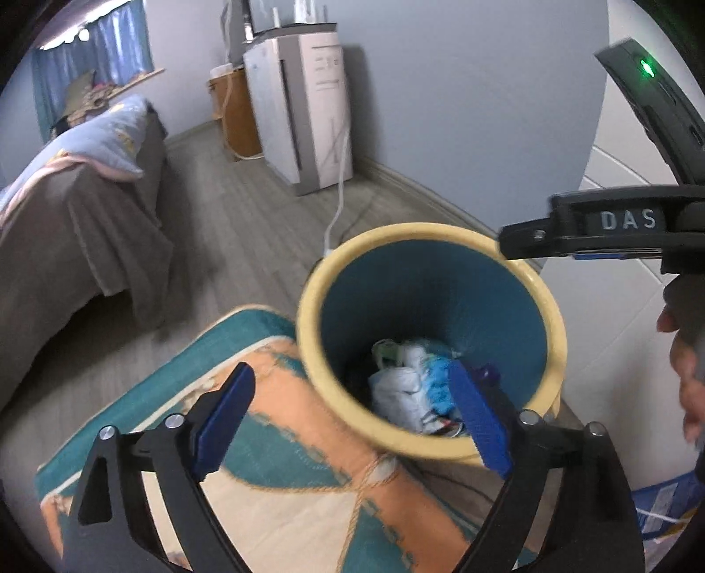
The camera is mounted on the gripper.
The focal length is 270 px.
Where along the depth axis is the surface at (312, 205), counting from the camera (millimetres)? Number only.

849

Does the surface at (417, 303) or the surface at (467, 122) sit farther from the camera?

surface at (467, 122)

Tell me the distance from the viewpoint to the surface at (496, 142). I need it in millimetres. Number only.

456

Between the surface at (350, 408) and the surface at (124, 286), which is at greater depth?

surface at (124, 286)

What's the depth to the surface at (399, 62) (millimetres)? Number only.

525

